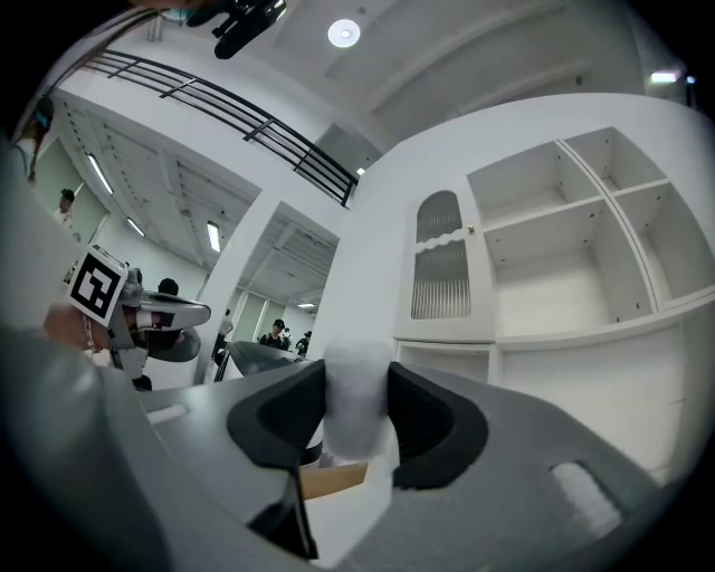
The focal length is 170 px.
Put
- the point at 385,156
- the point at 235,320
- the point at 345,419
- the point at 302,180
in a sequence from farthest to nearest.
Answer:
1. the point at 235,320
2. the point at 385,156
3. the point at 302,180
4. the point at 345,419

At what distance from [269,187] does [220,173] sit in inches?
20.10

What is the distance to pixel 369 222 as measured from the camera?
57.01 inches

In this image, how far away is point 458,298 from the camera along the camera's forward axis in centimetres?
40.3

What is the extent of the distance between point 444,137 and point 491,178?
3.453ft

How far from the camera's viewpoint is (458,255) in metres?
0.45

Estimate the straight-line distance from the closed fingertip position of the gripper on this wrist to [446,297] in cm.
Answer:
40.9

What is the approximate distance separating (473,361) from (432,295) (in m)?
0.29

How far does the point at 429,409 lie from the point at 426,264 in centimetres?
51.5

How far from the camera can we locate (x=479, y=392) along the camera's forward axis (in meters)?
0.06

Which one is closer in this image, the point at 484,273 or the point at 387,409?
the point at 387,409

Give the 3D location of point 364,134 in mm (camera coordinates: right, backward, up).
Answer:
(103, -2582, 2772)

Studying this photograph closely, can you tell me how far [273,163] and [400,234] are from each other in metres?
1.49

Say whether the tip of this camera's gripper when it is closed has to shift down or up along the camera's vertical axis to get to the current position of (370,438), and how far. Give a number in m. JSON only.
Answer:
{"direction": "down", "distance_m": 0.058}

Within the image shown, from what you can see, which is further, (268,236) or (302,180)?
(268,236)

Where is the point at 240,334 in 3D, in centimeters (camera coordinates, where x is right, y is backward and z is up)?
(-379.6, -463.8, -169.1)

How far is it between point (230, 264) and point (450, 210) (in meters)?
1.43

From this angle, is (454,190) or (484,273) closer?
(484,273)

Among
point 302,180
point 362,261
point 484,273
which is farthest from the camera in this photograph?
point 302,180

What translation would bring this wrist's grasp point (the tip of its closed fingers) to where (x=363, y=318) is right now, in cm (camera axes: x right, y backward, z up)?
(3.3, -88.0, -16.7)

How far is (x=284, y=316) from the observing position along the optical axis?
545.4cm

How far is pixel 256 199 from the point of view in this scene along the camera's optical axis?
1277 mm

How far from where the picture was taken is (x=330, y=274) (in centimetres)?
165.3

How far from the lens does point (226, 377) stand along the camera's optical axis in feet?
1.92

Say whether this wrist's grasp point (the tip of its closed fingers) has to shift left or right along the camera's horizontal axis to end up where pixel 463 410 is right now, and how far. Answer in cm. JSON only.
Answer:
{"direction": "right", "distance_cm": 4.7}

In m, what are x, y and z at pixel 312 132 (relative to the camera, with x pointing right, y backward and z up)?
(-0.741, -2.096, 2.359)

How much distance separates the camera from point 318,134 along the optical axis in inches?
85.88
